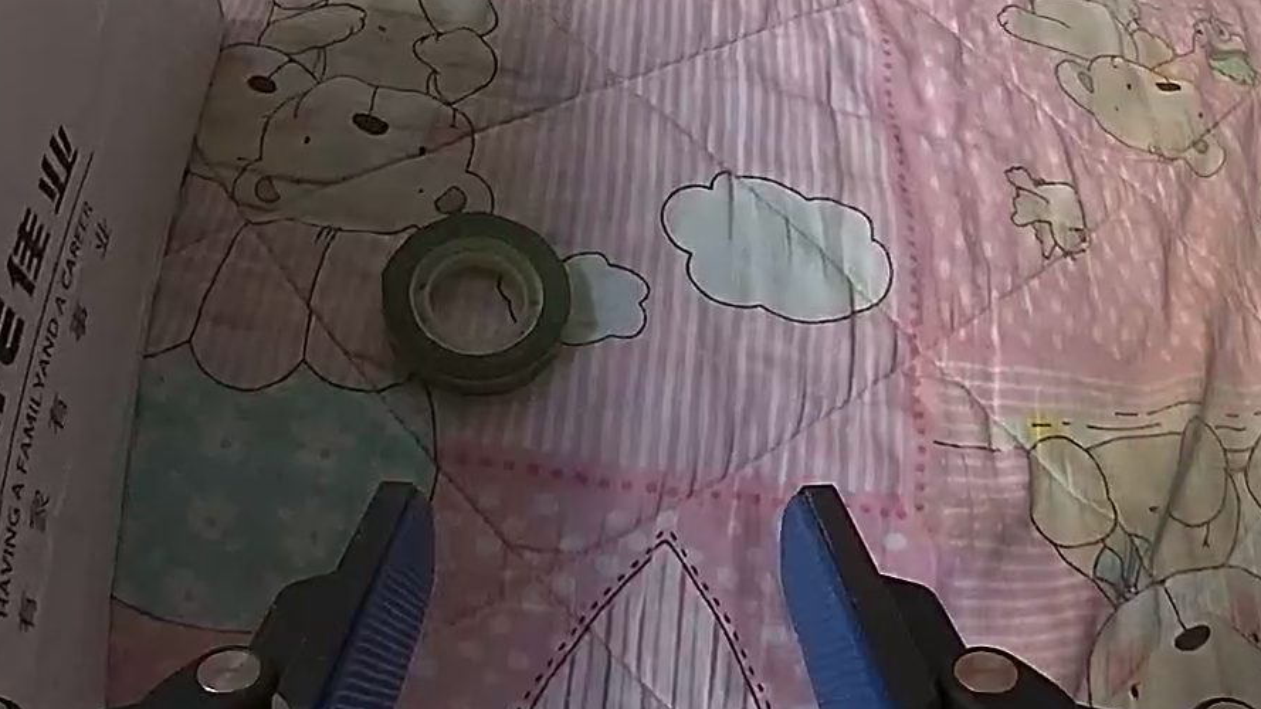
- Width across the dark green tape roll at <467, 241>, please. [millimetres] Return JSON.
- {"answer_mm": 48}
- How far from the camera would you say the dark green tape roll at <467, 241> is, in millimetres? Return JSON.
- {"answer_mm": 230}
